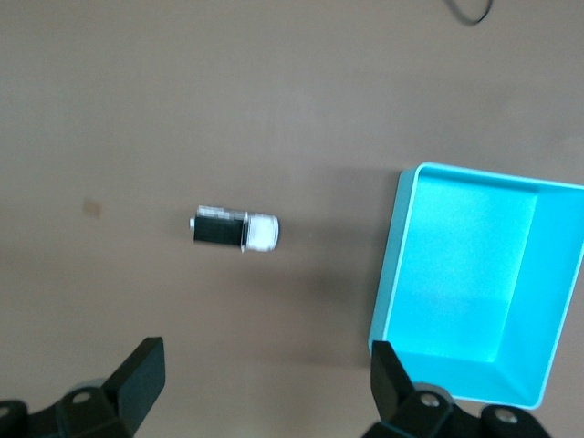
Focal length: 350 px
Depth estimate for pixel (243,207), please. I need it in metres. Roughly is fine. About 0.56 metres
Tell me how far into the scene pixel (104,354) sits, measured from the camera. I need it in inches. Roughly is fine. About 24 inches
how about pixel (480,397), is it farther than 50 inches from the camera No
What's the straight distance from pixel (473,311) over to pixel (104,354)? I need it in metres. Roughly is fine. About 0.63 metres
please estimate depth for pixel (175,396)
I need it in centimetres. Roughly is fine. About 61 centimetres
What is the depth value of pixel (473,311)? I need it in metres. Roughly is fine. About 0.58 metres
